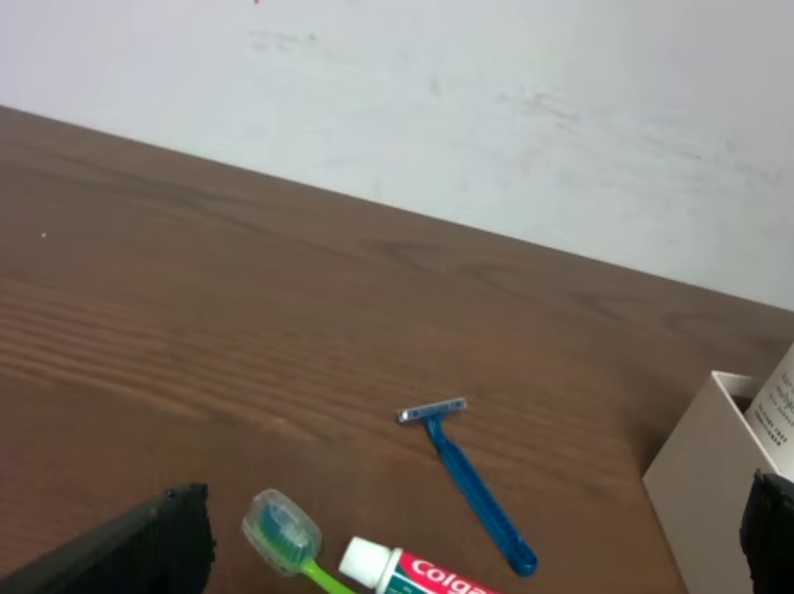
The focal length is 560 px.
Question: Suppose an object were set at the exact midpoint of the toothbrush near (280, 531) and the toothpaste tube near (411, 582). Would it show up left of the toothbrush near (280, 531) in the image?
Answer: no

Question: Pushing the toothbrush near (280, 531) over toward the toothpaste tube near (411, 582): right or left, camera view?
Answer: right

